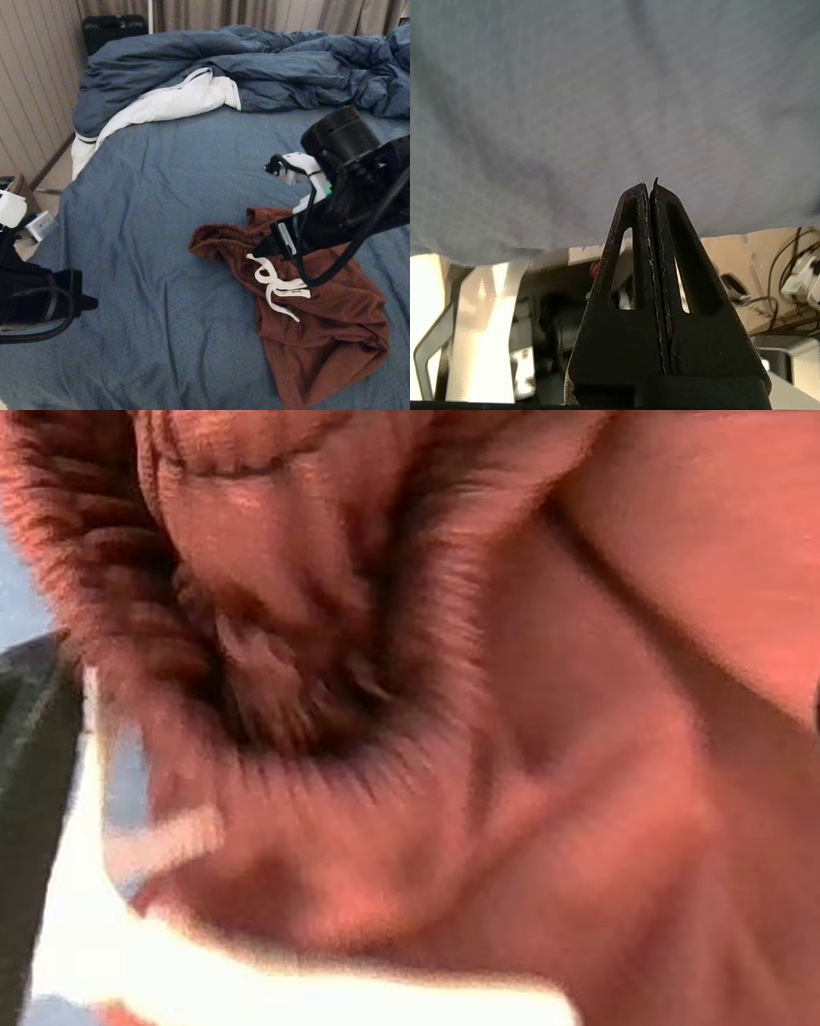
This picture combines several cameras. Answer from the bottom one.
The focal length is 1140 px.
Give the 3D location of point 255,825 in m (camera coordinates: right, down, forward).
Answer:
(-0.024, 0.016, 0.169)

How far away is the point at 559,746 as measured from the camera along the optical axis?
19.1cm

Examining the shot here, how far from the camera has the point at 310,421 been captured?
0.521 ft

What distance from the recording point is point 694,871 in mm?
199

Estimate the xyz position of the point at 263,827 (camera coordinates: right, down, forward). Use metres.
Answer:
(-0.022, 0.016, 0.169)

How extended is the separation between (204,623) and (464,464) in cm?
4.8

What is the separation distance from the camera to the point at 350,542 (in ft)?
0.571

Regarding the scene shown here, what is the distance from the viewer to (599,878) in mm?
193

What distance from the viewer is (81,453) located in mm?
170

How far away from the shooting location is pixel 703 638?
7.48 inches

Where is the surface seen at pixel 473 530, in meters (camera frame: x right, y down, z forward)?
(0.009, -0.029, 0.178)

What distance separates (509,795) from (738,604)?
0.048m

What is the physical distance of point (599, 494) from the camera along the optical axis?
0.190m

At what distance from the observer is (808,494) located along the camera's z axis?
180 mm

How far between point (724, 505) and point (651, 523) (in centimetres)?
1.2
